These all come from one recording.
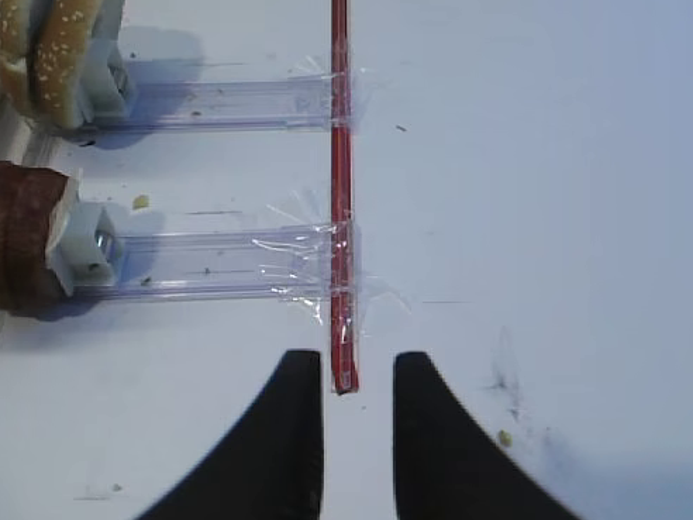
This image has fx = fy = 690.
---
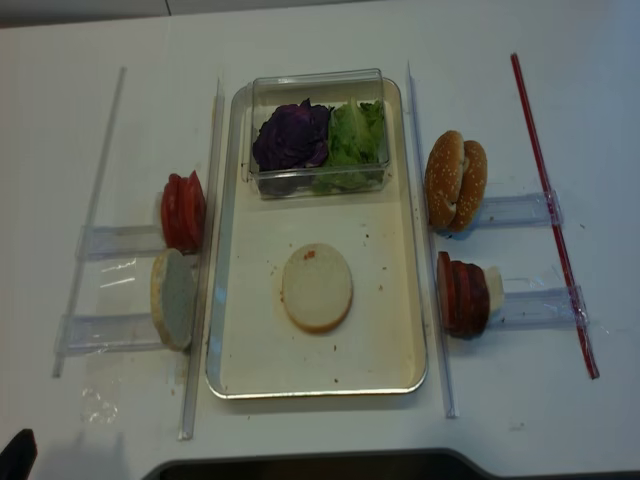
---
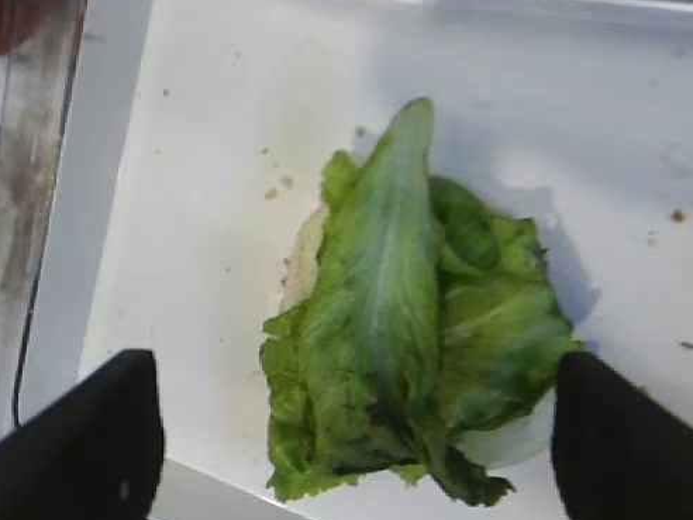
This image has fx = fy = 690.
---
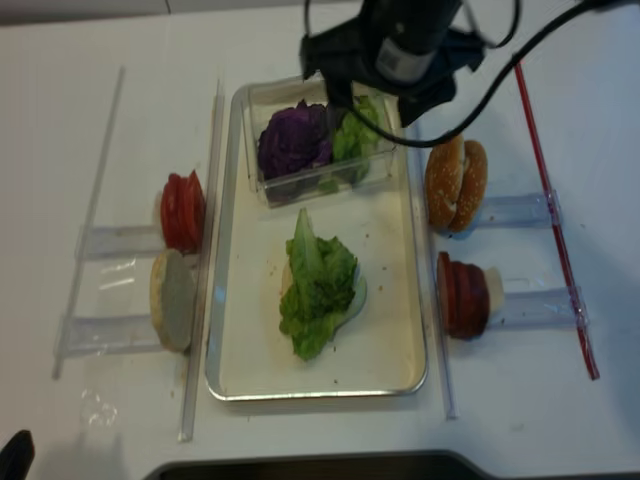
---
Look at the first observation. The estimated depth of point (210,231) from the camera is 0.347 m.
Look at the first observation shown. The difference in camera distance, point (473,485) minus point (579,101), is -0.309 m.
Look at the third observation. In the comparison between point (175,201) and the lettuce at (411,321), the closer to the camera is the lettuce at (411,321).
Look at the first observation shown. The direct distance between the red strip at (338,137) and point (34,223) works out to 0.163 m.
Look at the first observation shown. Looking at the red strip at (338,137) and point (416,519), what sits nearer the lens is point (416,519).
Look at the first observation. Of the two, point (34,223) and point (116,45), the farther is point (116,45).
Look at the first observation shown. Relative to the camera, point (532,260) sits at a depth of 0.331 m.
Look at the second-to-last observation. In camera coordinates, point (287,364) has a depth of 0.218 m.
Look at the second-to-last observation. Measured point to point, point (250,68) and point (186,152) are 0.039 m apart.
